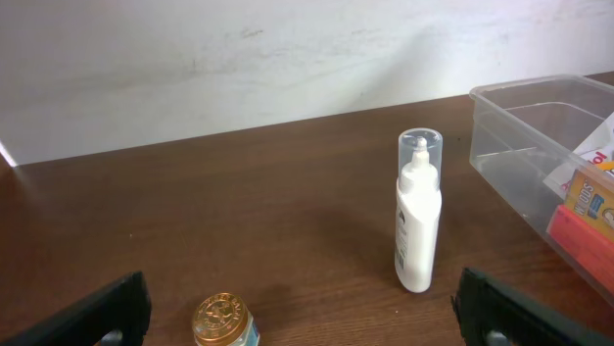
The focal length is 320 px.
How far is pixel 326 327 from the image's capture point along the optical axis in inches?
10.25

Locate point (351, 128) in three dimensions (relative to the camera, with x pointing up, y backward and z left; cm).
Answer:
(7.8, -56.8, -7.8)

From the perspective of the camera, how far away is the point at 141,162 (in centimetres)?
56.5

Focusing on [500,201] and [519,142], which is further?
[500,201]

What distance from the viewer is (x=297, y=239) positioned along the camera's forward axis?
351 millimetres

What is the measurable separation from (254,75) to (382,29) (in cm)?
24.1

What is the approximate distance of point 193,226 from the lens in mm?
393

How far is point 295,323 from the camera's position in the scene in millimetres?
266

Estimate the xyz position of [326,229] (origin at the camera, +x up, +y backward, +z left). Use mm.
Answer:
(-64, -359, -22)

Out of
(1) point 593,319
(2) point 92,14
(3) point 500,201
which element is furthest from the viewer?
(2) point 92,14

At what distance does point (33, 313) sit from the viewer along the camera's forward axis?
31.2 centimetres

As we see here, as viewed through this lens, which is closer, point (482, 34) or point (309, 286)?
point (309, 286)

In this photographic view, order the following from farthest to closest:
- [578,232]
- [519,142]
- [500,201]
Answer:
[500,201], [519,142], [578,232]

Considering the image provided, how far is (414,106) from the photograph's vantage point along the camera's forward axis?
0.614 metres

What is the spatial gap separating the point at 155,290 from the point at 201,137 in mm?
364

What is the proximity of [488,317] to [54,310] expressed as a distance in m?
0.391

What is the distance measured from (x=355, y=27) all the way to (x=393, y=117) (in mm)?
169

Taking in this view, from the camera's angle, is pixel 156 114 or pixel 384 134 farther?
pixel 156 114

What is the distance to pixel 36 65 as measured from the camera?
21.27 inches

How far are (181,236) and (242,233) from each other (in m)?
0.077

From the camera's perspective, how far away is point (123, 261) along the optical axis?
357mm

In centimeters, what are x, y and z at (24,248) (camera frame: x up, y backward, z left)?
(-9.7, -40.2, 36.3)

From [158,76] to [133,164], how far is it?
16.2cm
